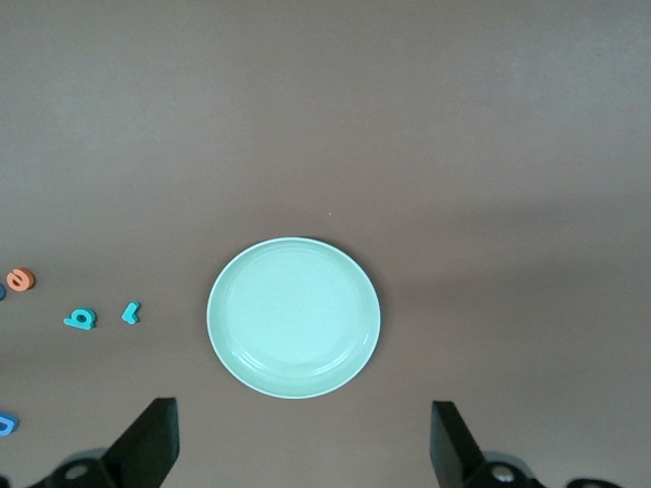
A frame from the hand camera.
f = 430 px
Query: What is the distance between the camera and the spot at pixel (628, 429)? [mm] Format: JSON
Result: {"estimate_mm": 541}
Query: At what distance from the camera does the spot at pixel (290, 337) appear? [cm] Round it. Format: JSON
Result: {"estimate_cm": 52}
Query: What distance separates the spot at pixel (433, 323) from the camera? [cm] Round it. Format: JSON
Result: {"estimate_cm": 52}
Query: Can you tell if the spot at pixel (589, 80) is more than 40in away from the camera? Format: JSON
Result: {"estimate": false}
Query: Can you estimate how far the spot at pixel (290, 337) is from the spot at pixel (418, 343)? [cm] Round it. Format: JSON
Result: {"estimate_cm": 16}
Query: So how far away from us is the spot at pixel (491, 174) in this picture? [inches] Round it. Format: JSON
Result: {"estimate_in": 19}
